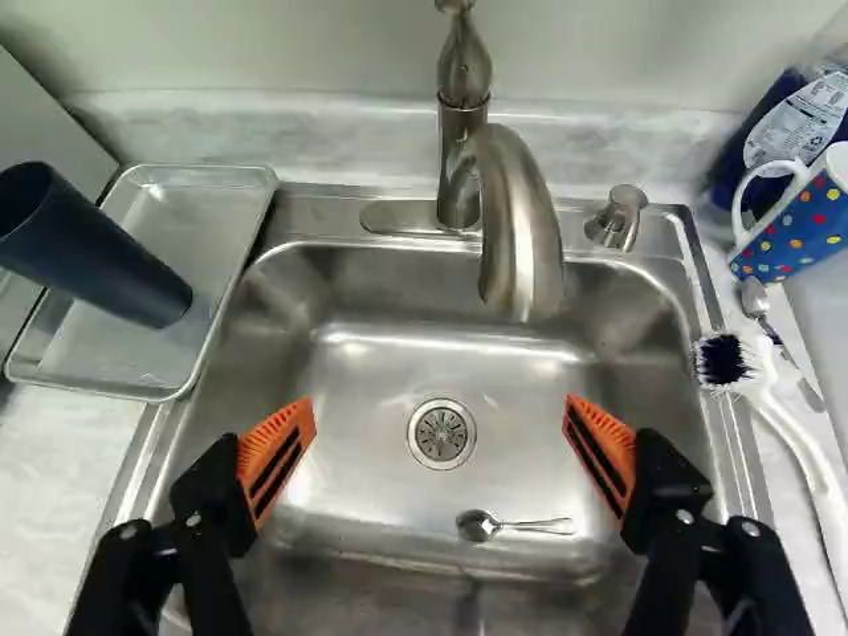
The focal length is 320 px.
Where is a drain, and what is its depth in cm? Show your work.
Pixel: (443, 432)
Edges: (441, 399), (441, 469)
Size in pixels = 469 - 399 = 70 px
True size ≈ 11.1 cm
Distance = focal length · true size / size in pixels = 320 · 11.1 / 70 = 50.7 cm
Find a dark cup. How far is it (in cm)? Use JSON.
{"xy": [101, 253], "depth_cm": 27.4}
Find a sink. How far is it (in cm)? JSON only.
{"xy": [365, 384], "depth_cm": 55.1}
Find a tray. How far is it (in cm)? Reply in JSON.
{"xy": [198, 217], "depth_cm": 43.8}
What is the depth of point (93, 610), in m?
0.078
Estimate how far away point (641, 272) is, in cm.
39.1
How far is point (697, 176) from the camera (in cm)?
41.1
